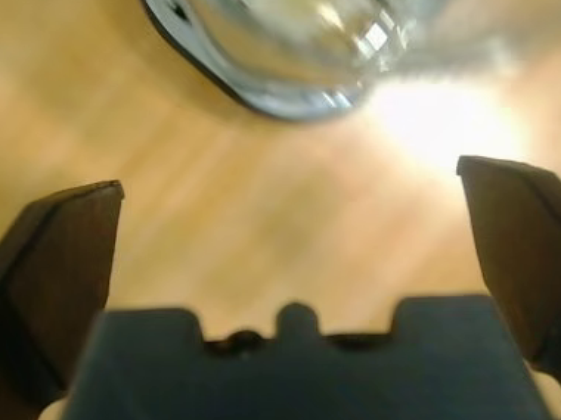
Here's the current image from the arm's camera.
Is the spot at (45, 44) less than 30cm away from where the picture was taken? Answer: Yes.
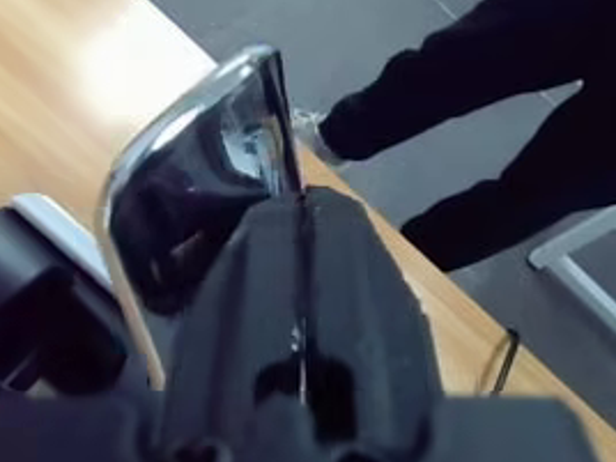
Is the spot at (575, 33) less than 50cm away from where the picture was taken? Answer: No.
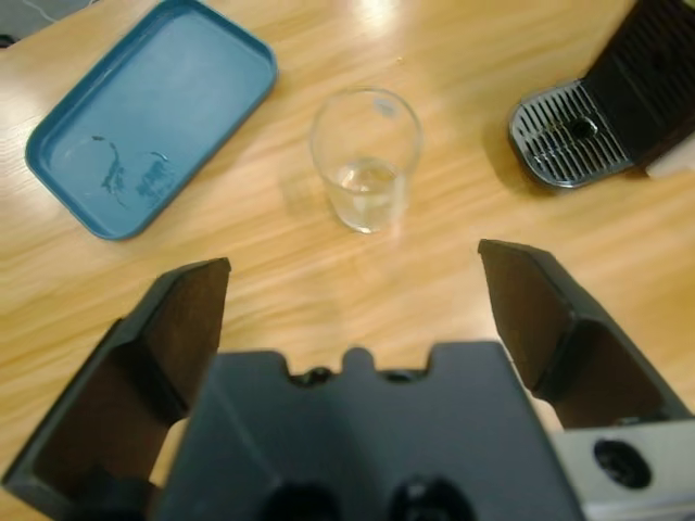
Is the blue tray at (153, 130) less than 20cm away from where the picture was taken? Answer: No.
